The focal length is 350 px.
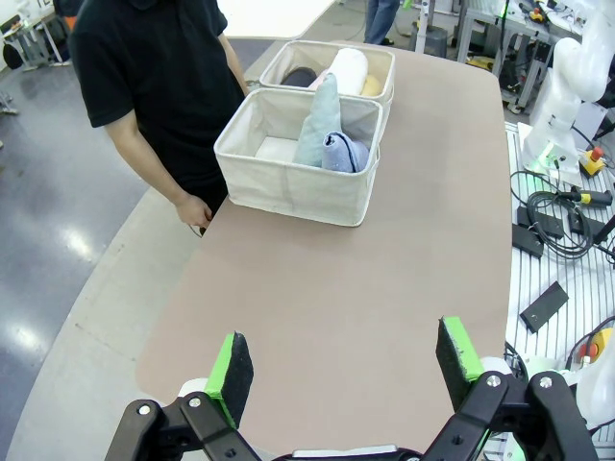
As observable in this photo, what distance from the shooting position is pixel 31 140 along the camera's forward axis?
7.910 ft

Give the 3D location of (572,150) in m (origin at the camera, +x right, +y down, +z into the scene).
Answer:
(0.828, -0.263, 0.840)

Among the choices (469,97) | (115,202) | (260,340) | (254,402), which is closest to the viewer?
(254,402)

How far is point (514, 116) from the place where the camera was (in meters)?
2.167

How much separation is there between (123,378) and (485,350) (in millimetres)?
1452

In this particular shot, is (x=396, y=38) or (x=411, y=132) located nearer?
(x=411, y=132)

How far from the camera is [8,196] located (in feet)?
6.745

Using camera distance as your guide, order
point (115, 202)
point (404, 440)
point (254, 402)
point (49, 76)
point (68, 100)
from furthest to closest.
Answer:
point (49, 76) → point (68, 100) → point (115, 202) → point (254, 402) → point (404, 440)

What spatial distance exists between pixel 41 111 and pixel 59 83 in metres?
0.548

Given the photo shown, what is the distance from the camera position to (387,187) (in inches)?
27.98

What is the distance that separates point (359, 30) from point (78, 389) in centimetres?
349.2

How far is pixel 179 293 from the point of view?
0.604 meters

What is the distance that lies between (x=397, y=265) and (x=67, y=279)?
1.826 metres

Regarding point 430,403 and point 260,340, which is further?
point 260,340

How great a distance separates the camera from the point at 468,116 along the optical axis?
0.835 meters

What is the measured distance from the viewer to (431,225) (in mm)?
655

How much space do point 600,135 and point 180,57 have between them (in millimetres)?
2605

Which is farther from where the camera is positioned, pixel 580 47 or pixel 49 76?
pixel 49 76

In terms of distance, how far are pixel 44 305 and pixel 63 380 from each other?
482 mm

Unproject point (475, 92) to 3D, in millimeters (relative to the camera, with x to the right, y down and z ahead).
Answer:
(503, -424, 898)

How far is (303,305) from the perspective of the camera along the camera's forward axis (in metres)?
0.583

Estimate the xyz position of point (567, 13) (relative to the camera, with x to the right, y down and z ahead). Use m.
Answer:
(1.833, -1.551, 1.570)

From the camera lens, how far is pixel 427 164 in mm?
742
